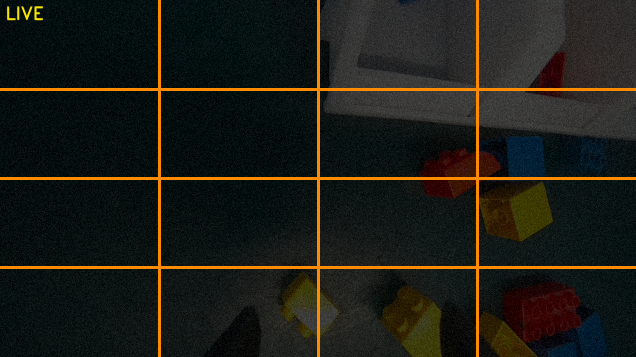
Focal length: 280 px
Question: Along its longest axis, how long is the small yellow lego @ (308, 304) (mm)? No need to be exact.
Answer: Approx. 34 mm

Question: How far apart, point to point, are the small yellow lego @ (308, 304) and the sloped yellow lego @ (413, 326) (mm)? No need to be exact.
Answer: Approx. 68 mm

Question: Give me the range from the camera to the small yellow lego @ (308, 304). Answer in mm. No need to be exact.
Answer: Approx. 168 mm

